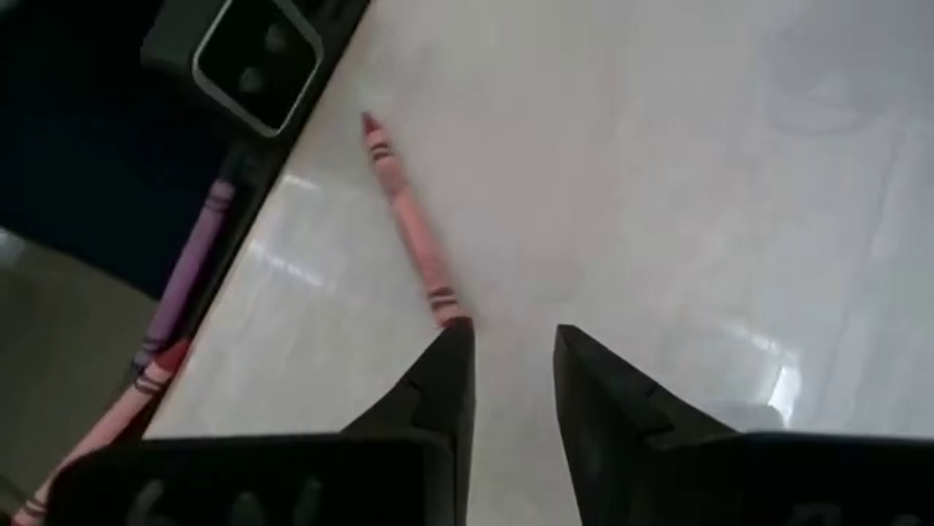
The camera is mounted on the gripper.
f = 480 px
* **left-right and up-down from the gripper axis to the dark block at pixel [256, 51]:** Left 9 centimetres, then up 7 centimetres
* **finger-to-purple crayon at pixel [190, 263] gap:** 15 centimetres
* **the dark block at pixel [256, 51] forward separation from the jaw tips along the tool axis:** 9 centimetres
